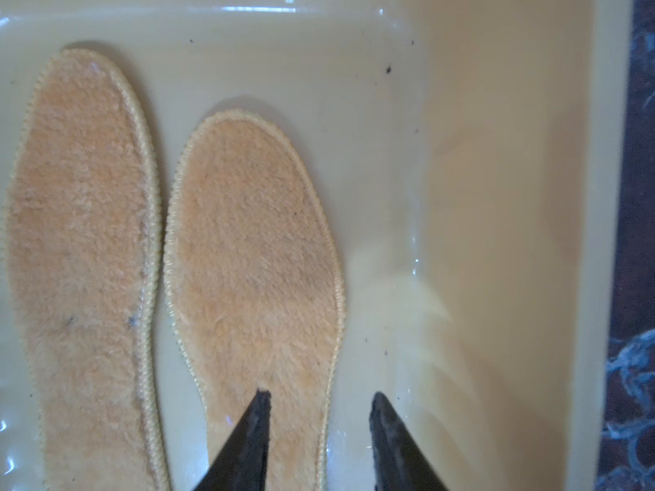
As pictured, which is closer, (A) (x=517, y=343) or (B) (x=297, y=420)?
(A) (x=517, y=343)

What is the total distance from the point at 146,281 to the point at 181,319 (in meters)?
0.02

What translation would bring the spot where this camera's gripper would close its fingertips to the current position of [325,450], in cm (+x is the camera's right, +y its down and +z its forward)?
(0.2, 4.4, 4.2)

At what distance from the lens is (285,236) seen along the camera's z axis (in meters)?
0.13

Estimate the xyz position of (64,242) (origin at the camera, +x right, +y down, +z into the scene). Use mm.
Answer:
(-125, -1, 126)

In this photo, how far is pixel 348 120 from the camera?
0.12 meters

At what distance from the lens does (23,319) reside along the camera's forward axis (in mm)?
129

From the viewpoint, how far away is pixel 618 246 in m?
0.14

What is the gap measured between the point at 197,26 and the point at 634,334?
24.4cm

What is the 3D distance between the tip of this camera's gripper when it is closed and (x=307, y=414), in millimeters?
49

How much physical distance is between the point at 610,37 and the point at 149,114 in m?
0.15

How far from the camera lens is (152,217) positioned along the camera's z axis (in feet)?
0.41

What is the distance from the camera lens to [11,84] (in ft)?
0.39

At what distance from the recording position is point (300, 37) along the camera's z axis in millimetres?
119

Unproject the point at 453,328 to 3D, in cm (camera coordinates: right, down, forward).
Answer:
(5.1, 3.1, 11.3)

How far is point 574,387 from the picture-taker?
6.5 centimetres

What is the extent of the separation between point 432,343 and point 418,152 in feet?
0.26

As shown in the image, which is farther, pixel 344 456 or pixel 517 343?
pixel 344 456

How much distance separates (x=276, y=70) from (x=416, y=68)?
0.06 metres

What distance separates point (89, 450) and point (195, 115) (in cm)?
16.1

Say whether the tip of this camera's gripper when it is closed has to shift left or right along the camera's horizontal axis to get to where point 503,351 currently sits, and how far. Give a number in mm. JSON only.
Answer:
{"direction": "right", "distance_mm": 57}

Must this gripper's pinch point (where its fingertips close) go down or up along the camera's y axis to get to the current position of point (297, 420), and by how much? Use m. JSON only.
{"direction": "down", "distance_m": 0.029}

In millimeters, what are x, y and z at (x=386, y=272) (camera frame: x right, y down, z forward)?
(27, 12, 129)

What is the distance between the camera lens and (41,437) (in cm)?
13.3
